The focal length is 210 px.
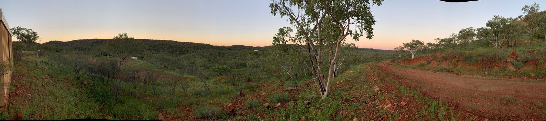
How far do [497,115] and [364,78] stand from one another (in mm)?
5304

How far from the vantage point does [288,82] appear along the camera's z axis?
12.8m

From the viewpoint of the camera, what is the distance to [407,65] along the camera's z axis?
926 inches

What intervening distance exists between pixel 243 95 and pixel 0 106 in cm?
850

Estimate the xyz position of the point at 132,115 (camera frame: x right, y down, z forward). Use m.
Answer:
(-5.20, 2.04, 7.62)

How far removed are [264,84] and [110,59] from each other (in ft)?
64.2

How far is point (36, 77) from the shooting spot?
7.67 metres

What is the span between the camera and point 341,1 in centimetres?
637

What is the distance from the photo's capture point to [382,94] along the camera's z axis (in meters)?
7.14

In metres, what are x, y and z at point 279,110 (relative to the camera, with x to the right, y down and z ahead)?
(0.24, 1.94, 7.98)

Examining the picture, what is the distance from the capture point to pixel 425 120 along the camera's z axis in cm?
514

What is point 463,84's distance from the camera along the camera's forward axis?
26.9 feet

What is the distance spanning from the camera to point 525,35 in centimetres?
2792

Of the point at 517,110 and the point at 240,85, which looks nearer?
the point at 517,110

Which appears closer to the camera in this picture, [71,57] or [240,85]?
[240,85]

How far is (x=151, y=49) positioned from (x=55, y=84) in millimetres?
64250

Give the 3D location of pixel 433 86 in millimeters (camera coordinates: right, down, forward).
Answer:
(6181, 1014, 7910)

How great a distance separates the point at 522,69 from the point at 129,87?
73.5ft

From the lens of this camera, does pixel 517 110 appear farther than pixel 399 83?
No

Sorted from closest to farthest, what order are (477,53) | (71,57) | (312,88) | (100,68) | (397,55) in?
(312,88) → (100,68) → (477,53) → (71,57) → (397,55)

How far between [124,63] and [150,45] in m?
49.1

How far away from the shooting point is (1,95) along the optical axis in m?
4.17

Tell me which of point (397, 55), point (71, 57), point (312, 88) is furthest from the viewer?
point (397, 55)
